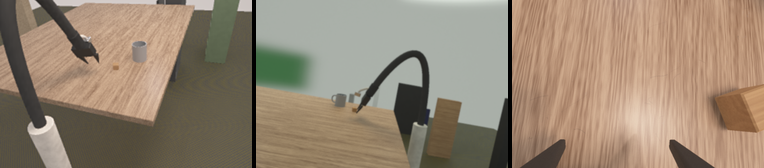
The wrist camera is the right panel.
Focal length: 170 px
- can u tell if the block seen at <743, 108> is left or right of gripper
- Right
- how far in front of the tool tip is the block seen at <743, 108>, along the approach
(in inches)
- 1.2 inches
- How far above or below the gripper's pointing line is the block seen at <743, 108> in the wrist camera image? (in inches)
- Up: 0.3 inches
